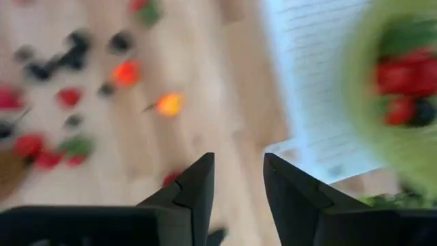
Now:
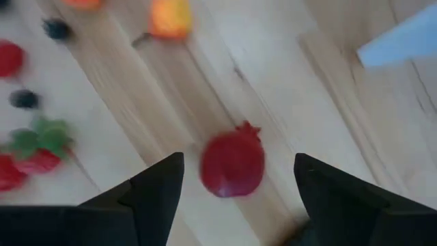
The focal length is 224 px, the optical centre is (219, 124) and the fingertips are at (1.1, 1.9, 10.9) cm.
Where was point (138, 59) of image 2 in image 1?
[143, 120]
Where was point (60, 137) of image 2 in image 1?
[87, 150]
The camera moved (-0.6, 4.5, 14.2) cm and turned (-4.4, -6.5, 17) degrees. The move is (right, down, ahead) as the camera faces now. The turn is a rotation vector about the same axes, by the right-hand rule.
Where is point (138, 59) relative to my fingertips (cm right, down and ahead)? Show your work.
Same point in image 1: (143, 120)
Lens distortion: small
Without the rotation = (143, 120) rotated by (4.4, 6.5, -17) degrees = (170, 121)
Parallax in y = 121 - 59 = 62 px
Pixels from centre = 121 - 124 = -3 px
Depth = (focal length · move down - pixels from centre · move ahead) / parallax = (224 · 4.5 - (-3) · 14.2) / 62 = (1008 - (-42.6)) / 62 = 1050.6 / 62 = 16.9 cm
Right of the camera = (x - centre x) · depth / focal length = (138 - 219) · 16.9 / 224 = -6.1 cm
Down from the camera = (y - centre y) · depth / focal length = (59 - 124) · 16.9 / 224 = -4.9 cm
Offset = (right, down, depth) - fingertips = (-6.1, -4.9, 16.9) - (1.1, 1.9, 10.9) = (-7.2, -6.8, 6.0) cm
Between the fingers? no
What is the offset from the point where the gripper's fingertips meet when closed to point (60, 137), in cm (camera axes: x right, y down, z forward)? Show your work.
Same point in image 1: (87, 150)
Lens distortion: small
Without the rotation = (87, 150) rotated by (4.4, 6.5, -17) degrees = (130, 163)
Parallax in x = 130 - 60 = 70 px
Pixels from centre = 130 - 219 = -89 px
Depth = (focal length · move right - pixels from centre · move ahead) / parallax = (224 · (-0.6) - (-89) · 14.2) / 70 = (-134.4 - (-1263.8)) / 70 = 1129.4 / 70 = 16.1 cm
Right of the camera ≈ -11.6 cm
Down from the camera ≈ 1.0 cm
Offset = (right, down, depth) - fingertips = (-11.6, 1.0, 16.1) - (1.1, 1.9, 10.9) = (-12.7, -0.9, 5.2) cm
Between the fingers? no
